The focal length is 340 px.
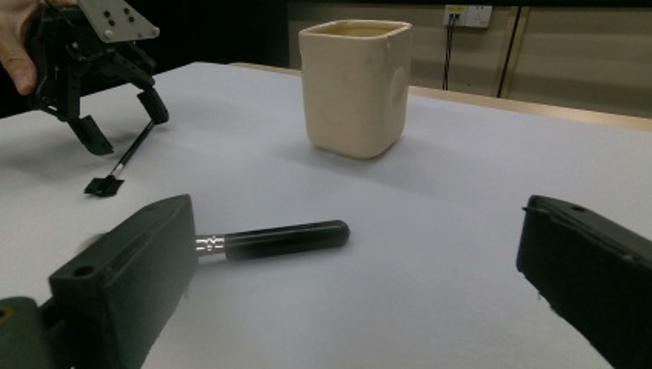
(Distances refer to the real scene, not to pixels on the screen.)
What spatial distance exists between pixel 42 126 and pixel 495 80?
1.47 metres

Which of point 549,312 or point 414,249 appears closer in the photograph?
point 549,312

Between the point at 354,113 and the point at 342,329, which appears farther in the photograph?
the point at 354,113

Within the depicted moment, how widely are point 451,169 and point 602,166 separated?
0.13 meters

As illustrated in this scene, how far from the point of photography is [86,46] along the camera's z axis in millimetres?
293

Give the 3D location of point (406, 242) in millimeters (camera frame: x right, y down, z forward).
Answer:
(53, 39, 220)

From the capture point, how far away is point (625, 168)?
0.28 meters

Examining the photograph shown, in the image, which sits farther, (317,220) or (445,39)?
(445,39)

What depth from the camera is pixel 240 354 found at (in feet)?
0.53

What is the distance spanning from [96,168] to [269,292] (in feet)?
0.81

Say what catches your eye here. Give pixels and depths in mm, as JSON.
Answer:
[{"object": "cup", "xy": [354, 86], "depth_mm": 269}]

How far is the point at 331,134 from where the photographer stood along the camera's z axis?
0.31m

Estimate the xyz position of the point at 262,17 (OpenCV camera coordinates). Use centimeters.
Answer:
(-24.2, -63.5, 127.3)

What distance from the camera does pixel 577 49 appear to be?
3.891 feet

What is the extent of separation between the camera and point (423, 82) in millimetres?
1510

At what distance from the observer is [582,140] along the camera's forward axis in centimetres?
32.4

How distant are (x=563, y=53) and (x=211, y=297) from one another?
148.8 centimetres

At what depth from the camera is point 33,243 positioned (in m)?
0.24
